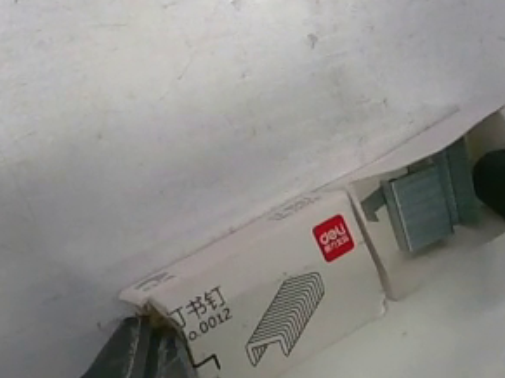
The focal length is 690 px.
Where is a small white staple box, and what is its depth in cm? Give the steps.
Location: (264, 297)
Edges: (229, 236), (296, 363)
Apparent span = √((296 − 229)² + (363 − 236)²) = 144 px
True span ≈ 3.1 cm
Distance = focal length × true span ÷ apparent span = 690 × 3.1 ÷ 144 = 14.9 cm
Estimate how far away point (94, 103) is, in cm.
14.2
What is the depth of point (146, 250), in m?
0.15
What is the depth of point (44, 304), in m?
0.14
